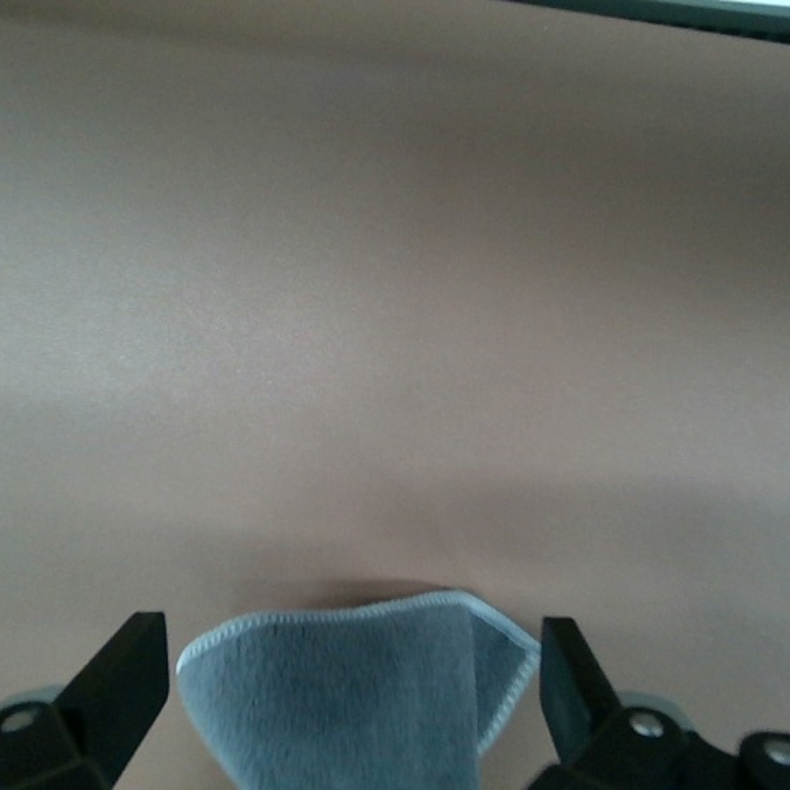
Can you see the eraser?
No.

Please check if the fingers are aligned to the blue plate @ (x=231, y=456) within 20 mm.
I can't see the blue plate here.

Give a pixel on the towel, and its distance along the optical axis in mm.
(x=349, y=692), 213 mm

